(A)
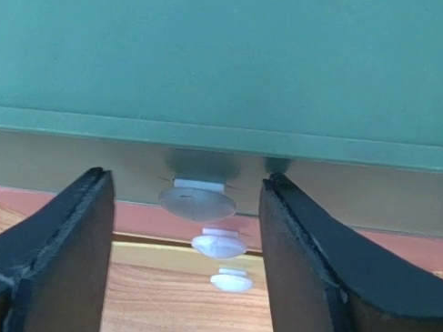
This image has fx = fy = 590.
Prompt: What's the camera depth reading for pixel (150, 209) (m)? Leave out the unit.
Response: 0.183

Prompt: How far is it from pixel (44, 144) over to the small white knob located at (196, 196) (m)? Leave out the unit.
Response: 0.038

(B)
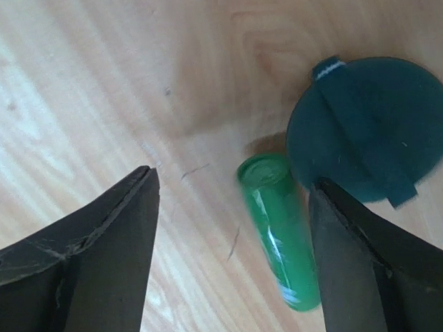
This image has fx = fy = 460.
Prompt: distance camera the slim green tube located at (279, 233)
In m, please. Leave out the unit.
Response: 0.161

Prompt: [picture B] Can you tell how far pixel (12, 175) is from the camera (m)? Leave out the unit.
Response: 0.186

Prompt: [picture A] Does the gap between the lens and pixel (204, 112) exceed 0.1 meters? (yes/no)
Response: yes

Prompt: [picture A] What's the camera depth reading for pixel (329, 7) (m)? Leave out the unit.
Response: 0.136

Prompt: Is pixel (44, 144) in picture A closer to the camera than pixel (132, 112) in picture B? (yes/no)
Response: yes

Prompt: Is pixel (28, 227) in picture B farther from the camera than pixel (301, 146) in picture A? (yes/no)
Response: yes

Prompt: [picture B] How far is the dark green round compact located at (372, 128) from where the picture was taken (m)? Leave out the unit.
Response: 0.138

